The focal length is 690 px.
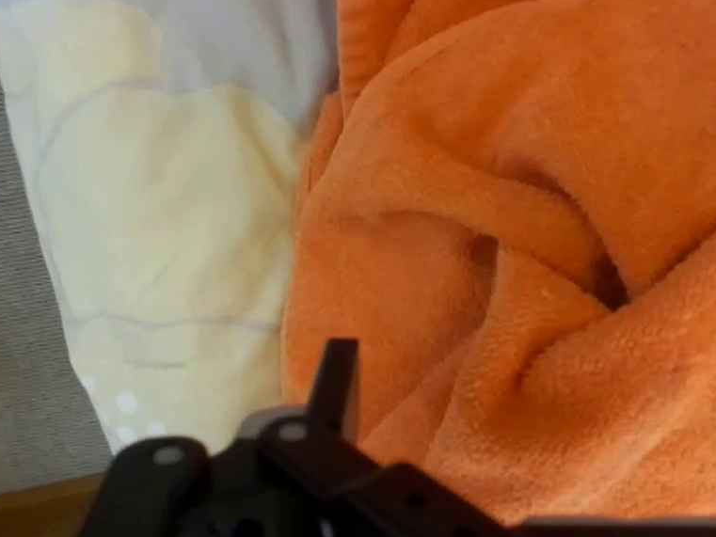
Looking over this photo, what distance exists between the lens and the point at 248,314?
0.324 metres

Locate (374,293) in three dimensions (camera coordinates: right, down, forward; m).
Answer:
(0.007, 0.010, 0.267)

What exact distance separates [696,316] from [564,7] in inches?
5.12

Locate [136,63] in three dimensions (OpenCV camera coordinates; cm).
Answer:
(-9.0, -8.4, 29.5)

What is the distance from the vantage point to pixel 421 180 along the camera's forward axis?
23.0 centimetres

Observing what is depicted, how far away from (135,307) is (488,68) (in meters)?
0.196

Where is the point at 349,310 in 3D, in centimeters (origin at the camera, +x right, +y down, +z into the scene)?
(-0.3, 1.7, 27.6)

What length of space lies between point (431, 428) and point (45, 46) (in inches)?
8.77

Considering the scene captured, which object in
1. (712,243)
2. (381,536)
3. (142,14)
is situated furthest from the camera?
(142,14)

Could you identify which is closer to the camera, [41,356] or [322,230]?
[322,230]

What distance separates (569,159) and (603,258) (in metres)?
0.032

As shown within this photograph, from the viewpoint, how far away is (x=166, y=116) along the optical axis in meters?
0.300

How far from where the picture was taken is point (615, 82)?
223 millimetres

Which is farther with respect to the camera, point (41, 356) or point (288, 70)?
point (41, 356)

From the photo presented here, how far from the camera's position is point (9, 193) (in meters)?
1.001

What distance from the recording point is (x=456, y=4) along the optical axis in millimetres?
266

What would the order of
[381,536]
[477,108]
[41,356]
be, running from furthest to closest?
[41,356]
[477,108]
[381,536]

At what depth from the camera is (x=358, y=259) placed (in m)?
0.266

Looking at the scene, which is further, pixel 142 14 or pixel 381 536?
pixel 142 14

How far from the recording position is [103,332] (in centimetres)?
35.8

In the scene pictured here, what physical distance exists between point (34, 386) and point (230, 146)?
93.0 centimetres

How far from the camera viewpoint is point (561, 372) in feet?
0.623

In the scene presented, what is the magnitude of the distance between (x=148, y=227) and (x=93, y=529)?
23.7 cm
